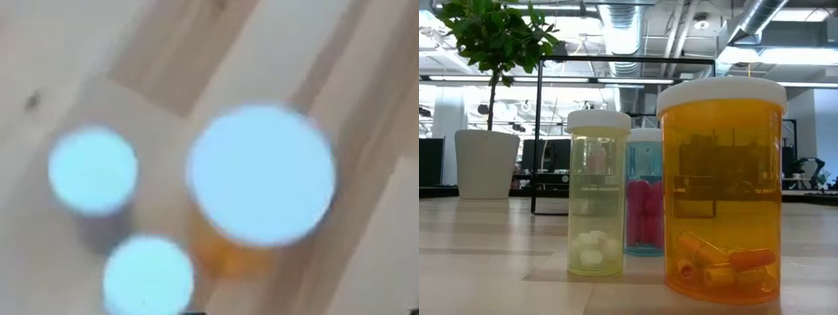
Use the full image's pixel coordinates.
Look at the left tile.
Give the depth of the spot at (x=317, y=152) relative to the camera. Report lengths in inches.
approx. 8.1 in
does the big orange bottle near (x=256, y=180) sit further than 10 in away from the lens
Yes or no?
no
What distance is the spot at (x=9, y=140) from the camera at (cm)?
approx. 26.5 cm
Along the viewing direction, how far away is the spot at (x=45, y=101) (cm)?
approx. 27.3 cm
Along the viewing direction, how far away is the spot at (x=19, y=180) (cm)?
approx. 26.0 cm
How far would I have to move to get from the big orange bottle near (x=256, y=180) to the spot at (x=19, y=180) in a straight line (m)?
approx. 0.107 m
